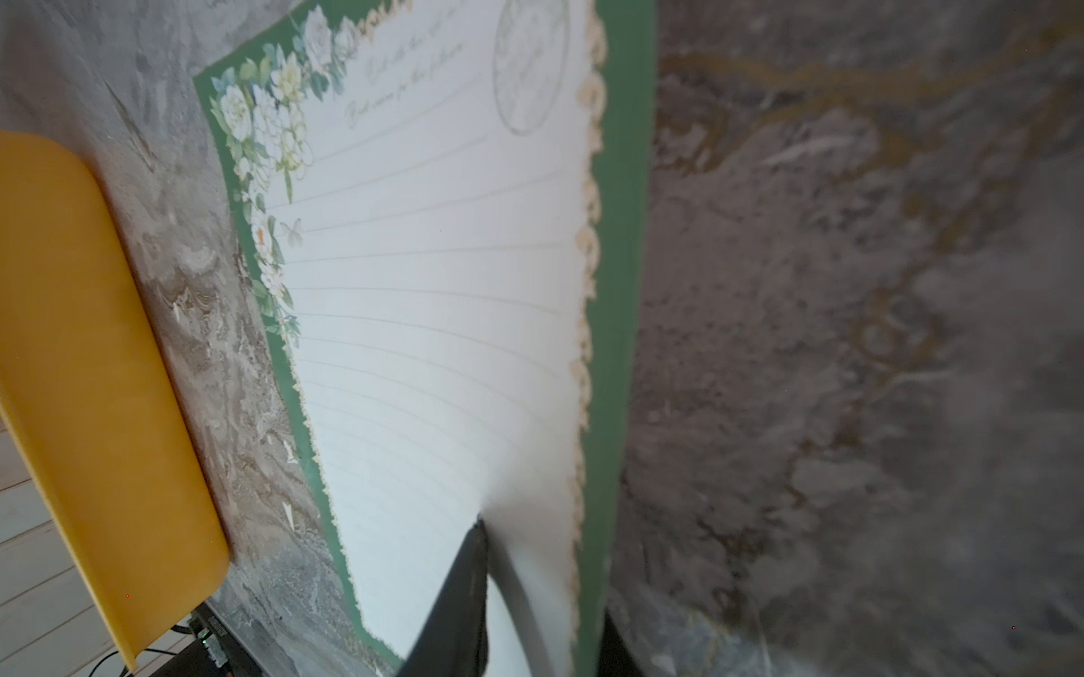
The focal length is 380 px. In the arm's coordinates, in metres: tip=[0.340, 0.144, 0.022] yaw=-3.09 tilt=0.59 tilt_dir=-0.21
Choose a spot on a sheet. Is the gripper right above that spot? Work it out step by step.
Sheet: at (440, 263)
Where the gripper would land: (545, 520)
Error right in the picture ≈ -0.027 m
Error up in the picture ≈ 0.064 m
Picture right, in the arm's axes = (cos(yaw), sin(yaw)) = (cos(-3.09), sin(-3.09)) = (-0.999, -0.052)
Picture up, in the arm's axes = (-sin(yaw), cos(yaw)) = (0.052, -0.999)
Move = error right × picture right + error up × picture up = -0.027 × (-0.999, -0.052) + 0.064 × (0.052, -0.999) = (0.030, -0.063) m
Goal = tip + move = (0.340, 0.144) + (0.030, -0.063) = (0.370, 0.081) m
Length of the move = √(0.030² + (-0.063)²) = 0.070 m
Lined up (within 0.02 m)? 0.070 ≥ 0.02, so no
